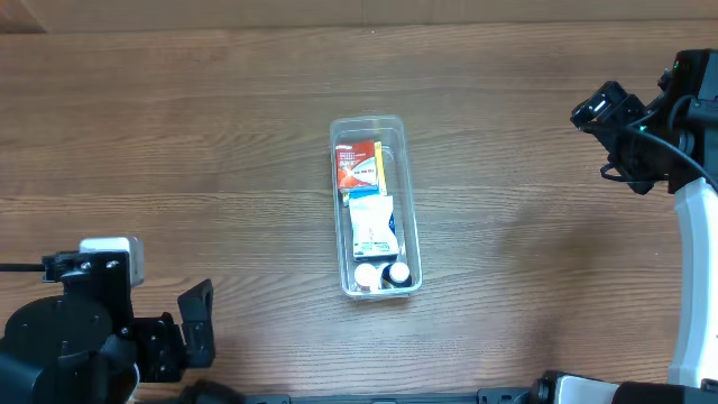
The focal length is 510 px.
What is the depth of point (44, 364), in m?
0.28
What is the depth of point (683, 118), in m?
0.50
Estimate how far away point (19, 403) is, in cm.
28.4
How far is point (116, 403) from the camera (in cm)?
36.8
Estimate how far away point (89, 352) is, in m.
0.30
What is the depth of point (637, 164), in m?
0.59
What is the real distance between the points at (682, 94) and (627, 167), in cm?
13.0
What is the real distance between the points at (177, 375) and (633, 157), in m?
0.53
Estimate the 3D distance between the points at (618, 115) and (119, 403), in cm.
59.8
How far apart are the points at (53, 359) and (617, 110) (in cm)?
61.4
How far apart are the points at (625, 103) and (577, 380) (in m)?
0.35
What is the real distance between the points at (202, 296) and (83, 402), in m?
0.13
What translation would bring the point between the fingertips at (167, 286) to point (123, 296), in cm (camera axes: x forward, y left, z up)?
0.0, 4.4, -1.0
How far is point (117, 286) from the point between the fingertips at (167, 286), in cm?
4.7
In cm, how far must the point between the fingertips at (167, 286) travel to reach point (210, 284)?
5.0
